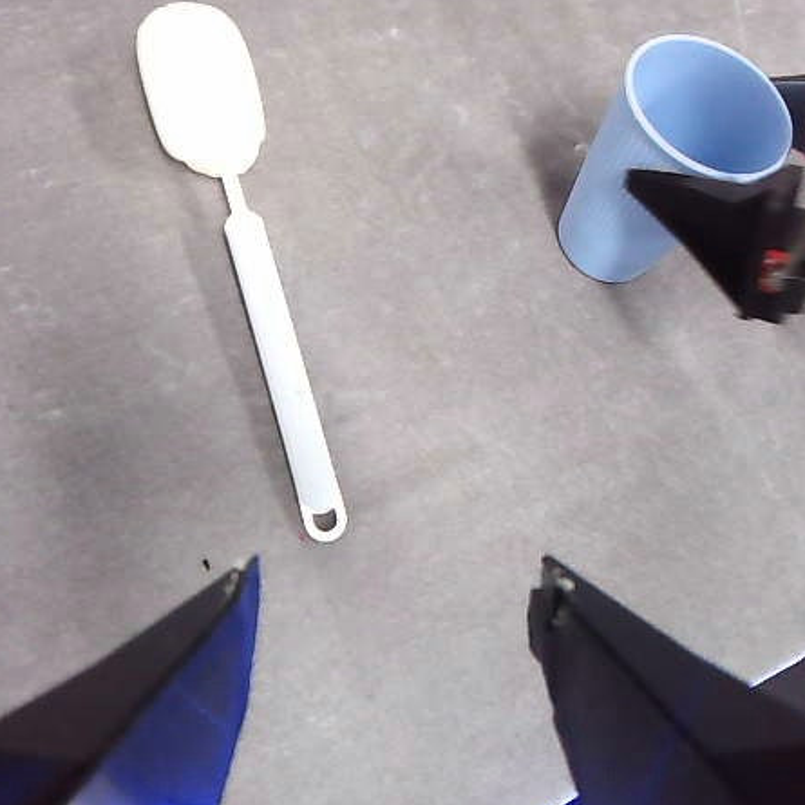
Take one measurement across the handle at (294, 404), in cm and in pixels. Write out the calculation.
Actual size: about 16.8 cm
Opposite edges: (242, 209), (330, 539)
Size in the image = sqrt((330 - 242)^2 + (539 - 209)^2) = 342 px
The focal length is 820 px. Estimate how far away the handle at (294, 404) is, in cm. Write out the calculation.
Distance = focal length * actual size / size in the image = 820 * 16.8 / 342 = 40.3 cm
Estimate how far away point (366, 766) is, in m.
0.34
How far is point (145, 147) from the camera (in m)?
0.43
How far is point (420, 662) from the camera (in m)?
0.36
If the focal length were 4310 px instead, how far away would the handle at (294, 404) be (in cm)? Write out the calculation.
Distance = focal length * actual size / size in the image = 4310 * 16.8 / 342 = 211.7 cm
